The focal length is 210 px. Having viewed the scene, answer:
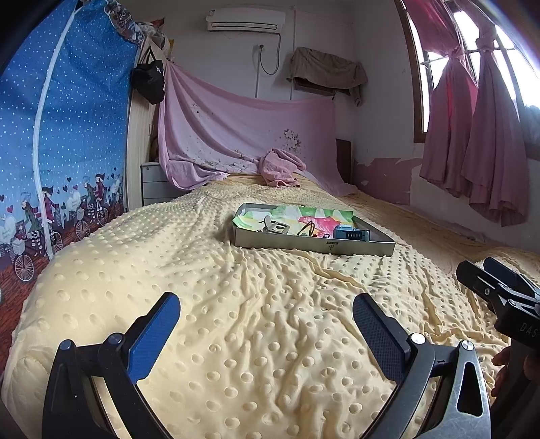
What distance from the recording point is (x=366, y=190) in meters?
1.782

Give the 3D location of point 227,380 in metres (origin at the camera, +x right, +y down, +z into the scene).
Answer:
(-0.033, 0.124, 0.144)

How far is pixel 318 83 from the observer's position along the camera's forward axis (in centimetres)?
156.1

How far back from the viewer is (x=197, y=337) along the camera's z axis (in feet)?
0.582

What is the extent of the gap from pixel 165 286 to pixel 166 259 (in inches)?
2.73

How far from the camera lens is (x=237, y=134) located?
165.4 cm

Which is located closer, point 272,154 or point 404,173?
point 404,173

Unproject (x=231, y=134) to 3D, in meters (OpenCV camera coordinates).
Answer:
(-0.306, -0.866, 1.634)

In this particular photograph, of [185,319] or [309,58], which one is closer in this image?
[185,319]

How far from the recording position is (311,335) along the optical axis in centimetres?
19.0

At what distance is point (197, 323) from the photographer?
0.193m

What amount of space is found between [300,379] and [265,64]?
2.299 m

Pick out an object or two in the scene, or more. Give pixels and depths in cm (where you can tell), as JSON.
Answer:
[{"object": "yellow blanket", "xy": [236, 304], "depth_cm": 23.0}, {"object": "small blue box", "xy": [351, 233], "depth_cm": 40.4}, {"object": "shallow grey tray", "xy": [313, 245], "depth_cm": 37.9}, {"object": "blue fabric wardrobe", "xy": [60, 134]}, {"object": "pink towel", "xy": [279, 166], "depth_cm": 141.3}]

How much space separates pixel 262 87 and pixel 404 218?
1.692 metres

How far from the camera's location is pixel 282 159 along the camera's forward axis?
1.532 m

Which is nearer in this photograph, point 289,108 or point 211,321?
point 211,321

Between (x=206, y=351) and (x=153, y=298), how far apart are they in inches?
2.83

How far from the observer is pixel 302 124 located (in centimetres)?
177.2
